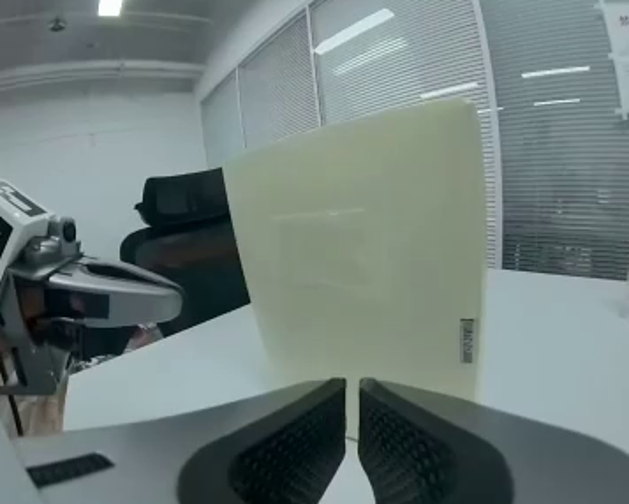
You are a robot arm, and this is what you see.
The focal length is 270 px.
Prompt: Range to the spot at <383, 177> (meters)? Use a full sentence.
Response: In this image, the depth of the spot at <383, 177> is roughly 0.167m.

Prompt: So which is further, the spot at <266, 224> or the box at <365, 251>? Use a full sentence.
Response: Between the spot at <266, 224> and the box at <365, 251>, the object deeper in the scene is the spot at <266, 224>.

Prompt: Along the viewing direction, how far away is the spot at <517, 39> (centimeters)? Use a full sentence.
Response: The estimated depth of the spot at <517, 39> from the camera is 73.3cm.

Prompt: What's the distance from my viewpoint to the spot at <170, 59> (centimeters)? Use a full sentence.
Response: From the lens, the spot at <170, 59> is about 271.6cm away.

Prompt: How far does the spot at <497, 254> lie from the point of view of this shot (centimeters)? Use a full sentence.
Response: From where the picture was taken, the spot at <497, 254> is about 104.2cm away.

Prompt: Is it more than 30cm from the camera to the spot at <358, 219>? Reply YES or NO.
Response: NO

